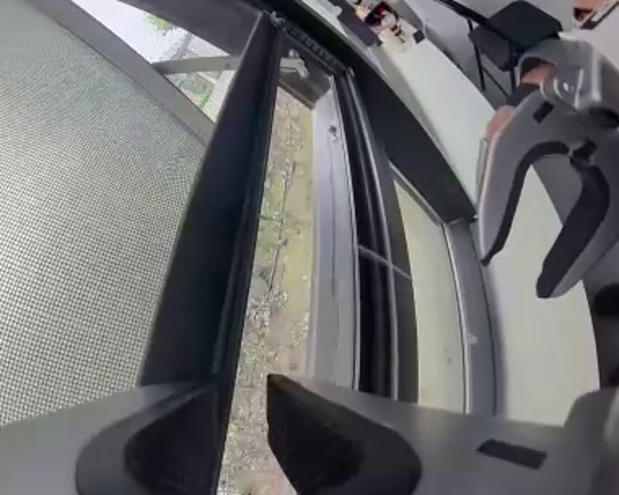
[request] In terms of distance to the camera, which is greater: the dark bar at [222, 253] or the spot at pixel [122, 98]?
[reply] the spot at pixel [122, 98]
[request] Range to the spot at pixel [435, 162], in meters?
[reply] around 0.654 m
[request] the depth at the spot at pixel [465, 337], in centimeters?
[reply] around 70.7 cm
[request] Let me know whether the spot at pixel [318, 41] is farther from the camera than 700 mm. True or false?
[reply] false
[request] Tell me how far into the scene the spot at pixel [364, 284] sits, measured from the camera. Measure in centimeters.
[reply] around 22.0 cm
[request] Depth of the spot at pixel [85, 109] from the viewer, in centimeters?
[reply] around 27.0 cm
